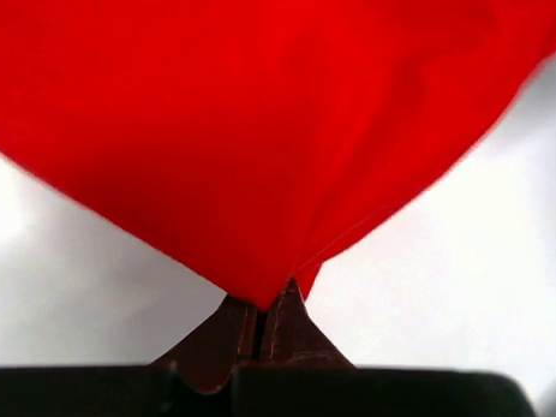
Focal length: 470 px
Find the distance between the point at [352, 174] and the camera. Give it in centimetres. I'd say 17.8 centimetres.
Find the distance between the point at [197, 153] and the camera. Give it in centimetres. I'd say 17.6 centimetres.
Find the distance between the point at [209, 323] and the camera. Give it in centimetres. I'd say 10.1 centimetres.
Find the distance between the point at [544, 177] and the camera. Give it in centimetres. I'd say 29.0 centimetres.
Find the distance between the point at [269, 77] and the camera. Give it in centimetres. I'd say 18.3 centimetres.
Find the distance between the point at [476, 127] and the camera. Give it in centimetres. I'd say 19.1 centimetres.
